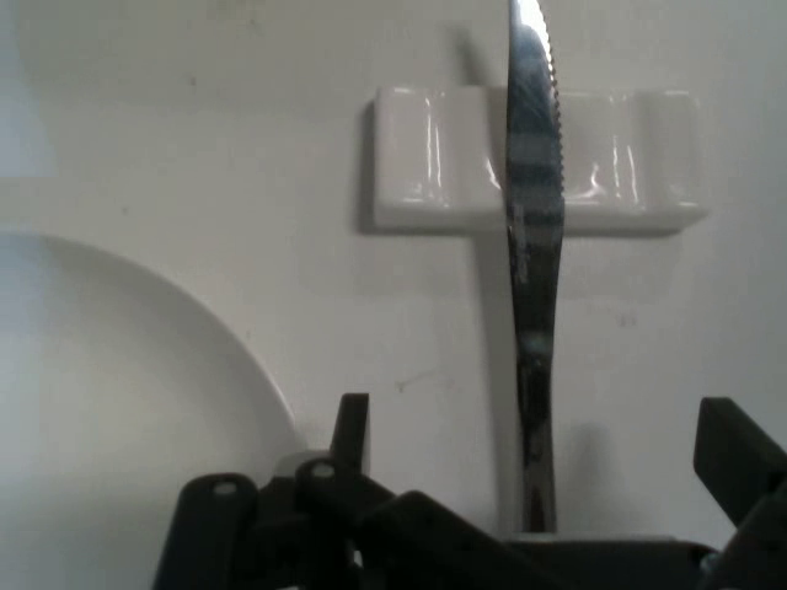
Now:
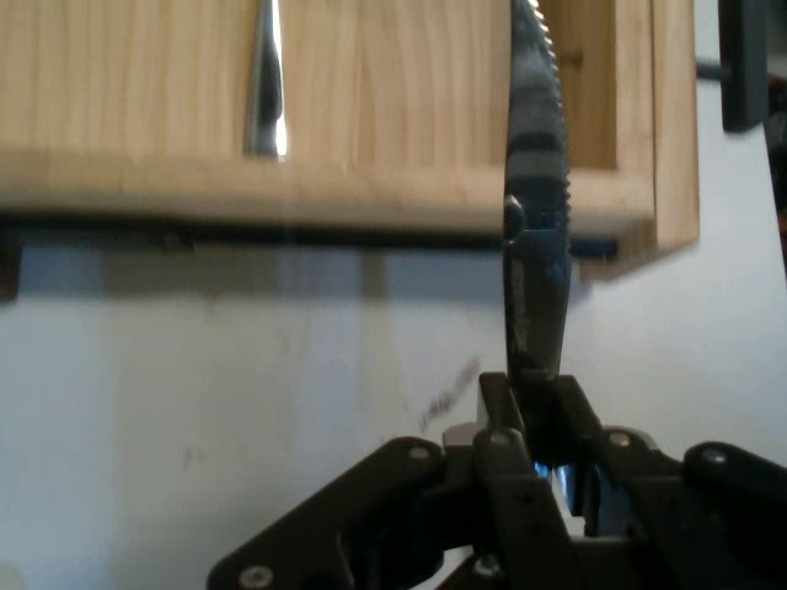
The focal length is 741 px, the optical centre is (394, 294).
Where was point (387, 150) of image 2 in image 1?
out of view
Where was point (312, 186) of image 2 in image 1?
out of view
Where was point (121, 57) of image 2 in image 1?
out of view
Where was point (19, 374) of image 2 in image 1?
out of view
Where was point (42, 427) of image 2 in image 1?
out of view
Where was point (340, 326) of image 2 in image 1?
out of view
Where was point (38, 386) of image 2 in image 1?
out of view
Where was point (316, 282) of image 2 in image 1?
out of view
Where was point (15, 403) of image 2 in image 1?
out of view
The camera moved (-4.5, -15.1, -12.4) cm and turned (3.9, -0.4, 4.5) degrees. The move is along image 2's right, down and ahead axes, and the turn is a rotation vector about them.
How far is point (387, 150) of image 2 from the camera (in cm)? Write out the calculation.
Same point in image 1: out of view, so can't triangulate
Estimated depth ≈ 38.4 cm
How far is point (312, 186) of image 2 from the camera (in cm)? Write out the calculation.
Same point in image 1: out of view, so can't triangulate
Estimated depth ≈ 30.6 cm
